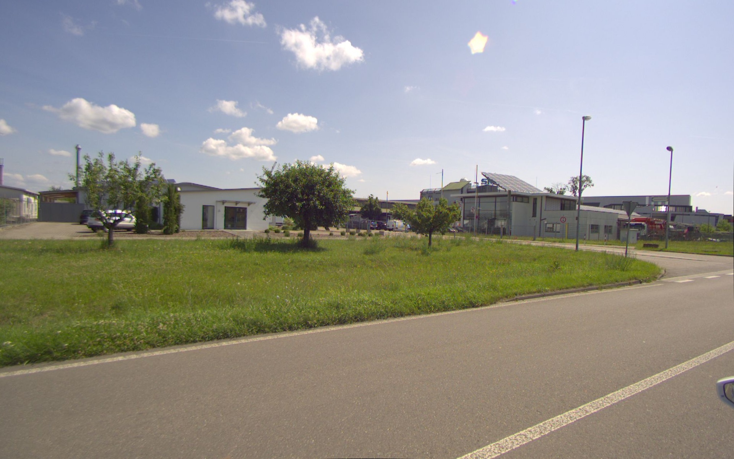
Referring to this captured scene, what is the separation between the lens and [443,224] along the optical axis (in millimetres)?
23080

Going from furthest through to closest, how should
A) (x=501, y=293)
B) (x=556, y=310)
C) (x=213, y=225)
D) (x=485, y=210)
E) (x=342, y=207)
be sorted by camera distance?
(x=485, y=210) → (x=213, y=225) → (x=342, y=207) → (x=501, y=293) → (x=556, y=310)

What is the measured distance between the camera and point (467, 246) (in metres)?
22.2

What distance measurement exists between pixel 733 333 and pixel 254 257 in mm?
12417

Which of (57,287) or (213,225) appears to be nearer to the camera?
(57,287)

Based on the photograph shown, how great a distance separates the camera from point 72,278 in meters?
8.20

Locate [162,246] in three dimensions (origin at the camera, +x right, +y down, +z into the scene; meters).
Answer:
(-8.16, 0.54, 14.80)

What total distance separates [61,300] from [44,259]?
4.05 meters

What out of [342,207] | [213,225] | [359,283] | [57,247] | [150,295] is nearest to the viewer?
[150,295]

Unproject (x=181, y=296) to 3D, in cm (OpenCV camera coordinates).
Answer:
(-396, 129, 789)

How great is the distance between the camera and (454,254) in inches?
754

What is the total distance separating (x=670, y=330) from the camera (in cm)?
589

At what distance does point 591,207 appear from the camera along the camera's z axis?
184 ft

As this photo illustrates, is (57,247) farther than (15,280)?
Yes

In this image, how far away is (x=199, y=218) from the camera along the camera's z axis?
3739cm

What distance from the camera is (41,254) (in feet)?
36.6

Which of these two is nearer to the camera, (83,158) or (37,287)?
(37,287)

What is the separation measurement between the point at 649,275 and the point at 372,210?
6644 cm

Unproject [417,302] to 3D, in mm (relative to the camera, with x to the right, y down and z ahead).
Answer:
(894, 1261, 7058)

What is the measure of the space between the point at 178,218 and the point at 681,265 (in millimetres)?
34000

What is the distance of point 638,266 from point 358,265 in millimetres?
11238

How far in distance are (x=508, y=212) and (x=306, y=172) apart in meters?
42.3

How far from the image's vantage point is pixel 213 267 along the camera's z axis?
452 inches
